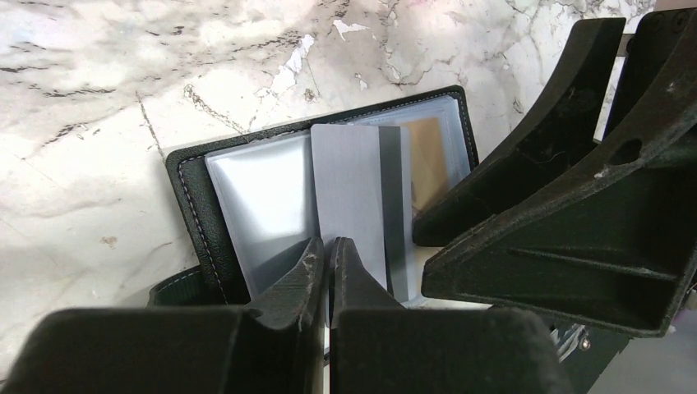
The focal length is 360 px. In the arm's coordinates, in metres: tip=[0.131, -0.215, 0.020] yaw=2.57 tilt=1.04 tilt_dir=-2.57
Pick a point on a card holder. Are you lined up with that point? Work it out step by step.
Card holder: at (190, 176)
Where the gripper would land, going straight down: (321, 244)
Error right in the image ≈ -0.055 m
Error up in the image ≈ 0.026 m
Image right, in the arm's axes = (cos(yaw), sin(yaw)) = (cos(2.57), sin(2.57)) = (-0.841, 0.541)
Image up, in the arm's axes = (-sin(yaw), cos(yaw)) = (-0.541, -0.841)
Move = error right · image right + error up · image up = -0.055 · (-0.841, 0.541) + 0.026 · (-0.541, -0.841) = (0.032, -0.052) m
Target = tip + move = (0.131, -0.215) + (0.032, -0.052) = (0.163, -0.267) m
Distance to move = √(0.032² + (-0.052)²) = 0.061 m
Lined up (within 0.02 m)? 0.061 ≥ 0.02, so no
